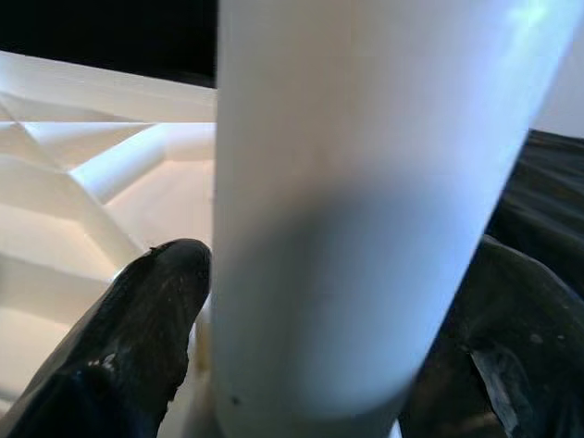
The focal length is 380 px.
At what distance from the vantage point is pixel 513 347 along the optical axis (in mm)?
65

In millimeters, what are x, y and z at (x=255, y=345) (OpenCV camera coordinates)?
(-6, 22, 64)

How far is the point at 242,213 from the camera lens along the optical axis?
57 mm

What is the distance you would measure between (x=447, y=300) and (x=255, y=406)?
4.0 cm

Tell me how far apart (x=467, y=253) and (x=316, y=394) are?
0.113 ft

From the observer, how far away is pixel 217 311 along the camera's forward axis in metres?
0.074

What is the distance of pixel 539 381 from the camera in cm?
6.0

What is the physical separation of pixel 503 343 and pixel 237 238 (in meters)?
0.051

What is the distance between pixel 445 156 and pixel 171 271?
0.054 metres

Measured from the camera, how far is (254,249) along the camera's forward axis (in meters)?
0.057

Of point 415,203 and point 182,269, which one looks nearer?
point 415,203

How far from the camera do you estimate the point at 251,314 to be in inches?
2.45

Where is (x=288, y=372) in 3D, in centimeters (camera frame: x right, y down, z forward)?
(-0.1, 2.5, 6.1)

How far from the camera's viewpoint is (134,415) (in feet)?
0.203

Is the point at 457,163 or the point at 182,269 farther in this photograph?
the point at 182,269

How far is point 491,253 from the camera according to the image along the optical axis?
7.1cm

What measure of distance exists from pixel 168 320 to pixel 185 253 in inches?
0.66

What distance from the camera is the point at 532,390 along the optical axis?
0.202ft

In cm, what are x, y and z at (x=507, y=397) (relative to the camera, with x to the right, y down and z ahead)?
(3.8, 3.1, 6.6)
